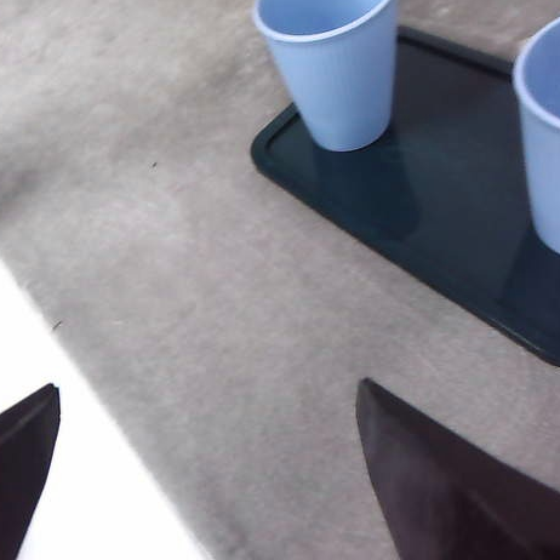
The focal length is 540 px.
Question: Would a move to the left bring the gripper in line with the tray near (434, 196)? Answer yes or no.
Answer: no

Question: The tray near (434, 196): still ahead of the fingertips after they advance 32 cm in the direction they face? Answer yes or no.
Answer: no

